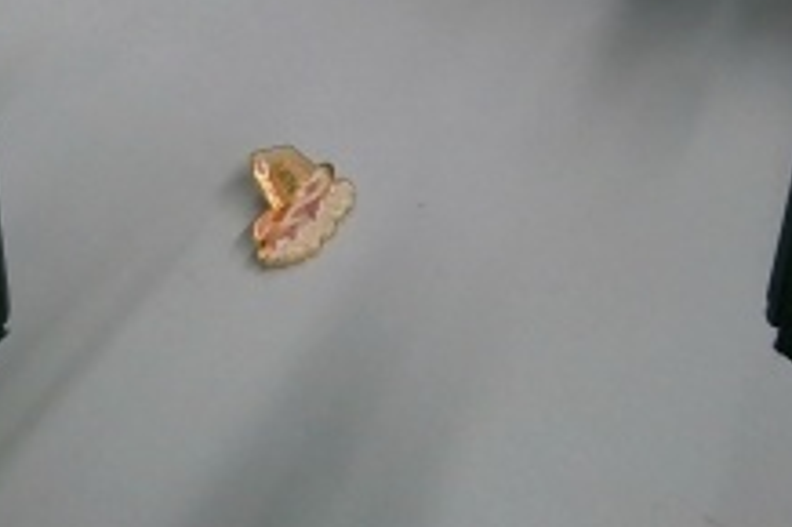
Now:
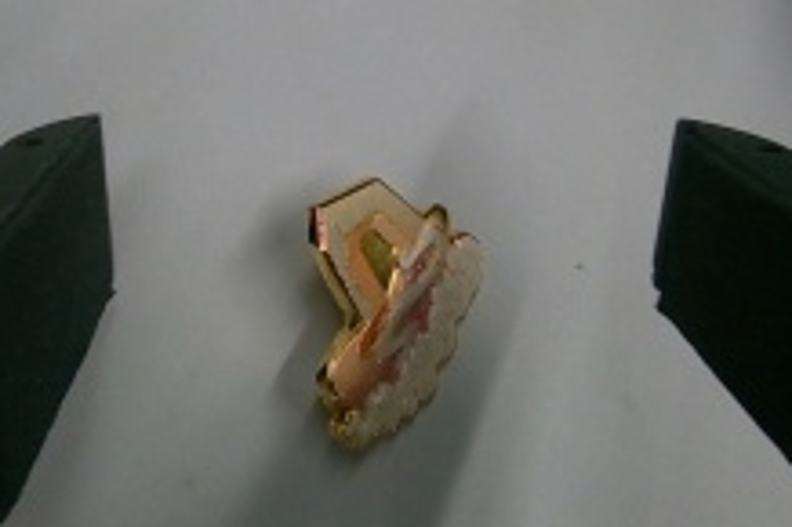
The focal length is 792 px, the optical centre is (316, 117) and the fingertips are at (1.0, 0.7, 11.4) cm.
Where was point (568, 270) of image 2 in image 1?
[413, 207]
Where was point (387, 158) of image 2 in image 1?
[297, 137]
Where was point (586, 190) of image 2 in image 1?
[431, 167]
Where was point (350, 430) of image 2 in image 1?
[265, 255]
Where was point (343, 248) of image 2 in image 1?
[266, 173]
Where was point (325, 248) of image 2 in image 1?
[257, 174]
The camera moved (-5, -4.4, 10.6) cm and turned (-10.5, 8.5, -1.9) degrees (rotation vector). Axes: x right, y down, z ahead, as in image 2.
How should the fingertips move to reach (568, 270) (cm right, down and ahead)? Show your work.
Match in image 1: (413, 207)
Lens distortion: small
With the camera's turn undone = (413, 207) rotated by (10.5, -8.5, 1.9) degrees = (294, 62)
Disparity in x = 294 − 568 = -274 px
Pixels from centre = 294 − 316 = -22 px
Depth = (focal length × move right − pixels from centre × move ahead) / disparity = (792 × (-5) − (-22) × 10.6) / (-274) = (-3960 − (-233.2)) / (-274) = -3726.8 / (-274) = 13.6 cm
Right of the camera = (x − centre x) × depth / focal length = (568 − 316) × 13.6 / 792 = 4.3 cm
Down from the camera = (y − centre y) × depth / focal length = (270 − 117) × 13.6 / 792 = 2.6 cm
Offset = (right, down, depth) − fingertips = (4.3, 2.6, 13.6) − (1.0, 0.7, 11.4) = (3.3, 1.9, 2.2) cm
Between the fingers? no
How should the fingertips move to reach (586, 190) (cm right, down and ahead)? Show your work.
Match in image 1: (431, 167)
Lens distortion: small
With the camera's turn undone = (431, 167) rotated by (10.5, -8.5, 1.9) degrees = (313, 23)
Disparity in x = 313 − 586 = -273 px
Pixels from centre = 313 − 316 = -3 px
Depth = (focal length × move right − pixels from centre × move ahead) / disparity = (792 × (-5) − (-3) × 10.6) / (-273) = (-3960 − (-31.8)) / (-273) = -3928.2 / (-273) = 14.4 cm
Right of the camera = (x − centre x) × depth / focal length = (586 − 316) × 14.4 / 792 = 4.9 cm
Down from the camera = (y − centre y) × depth / focal length = (190 − 117) × 14.4 / 792 = 1.3 cm
Offset = (right, down, depth) − fingertips = (4.9, 1.3, 14.4) − (1.0, 0.7, 11.4) = (3.9, 0.6, 3.0) cm
Between the fingers? no
